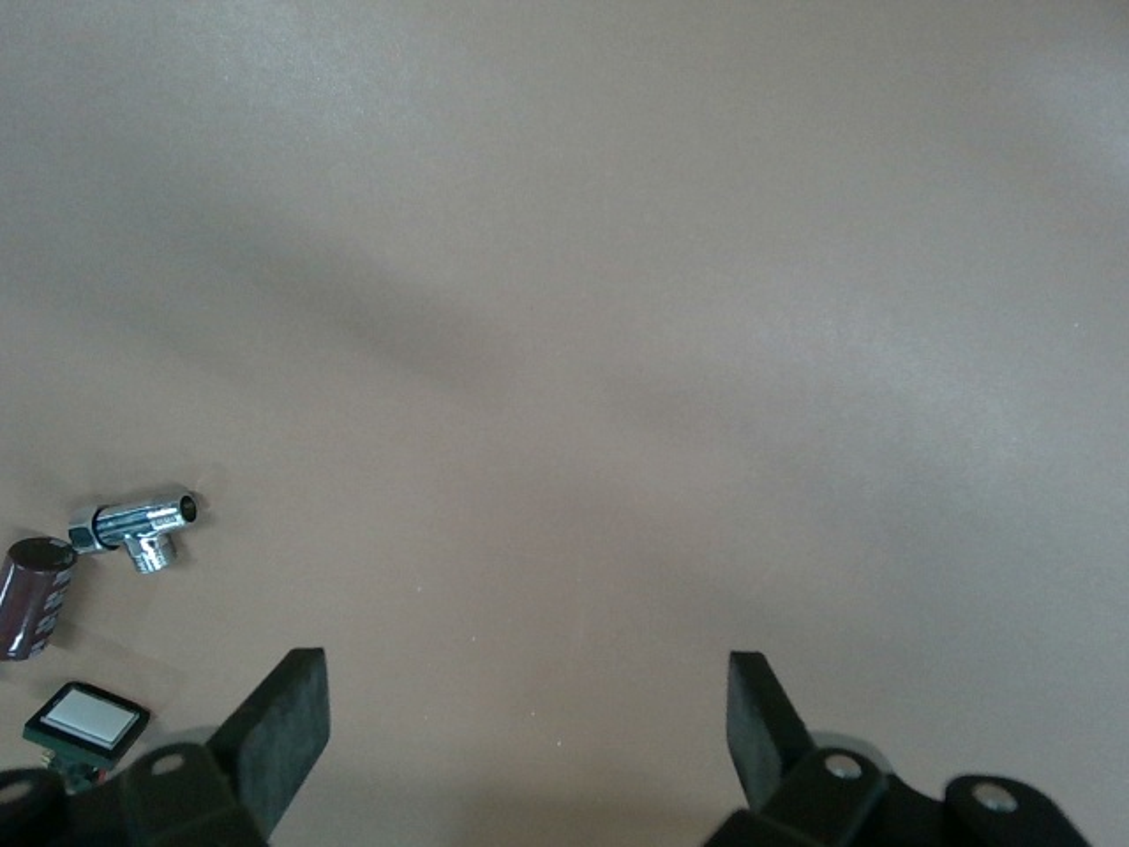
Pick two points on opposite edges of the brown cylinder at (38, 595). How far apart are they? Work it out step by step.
Physical size: about 6.4 cm
Edge pixels: (38, 539), (38, 652)
Size in pixels = 652 - 539 = 113 px
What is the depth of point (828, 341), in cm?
34.1
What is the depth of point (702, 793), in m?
0.414
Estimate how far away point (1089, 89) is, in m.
0.309
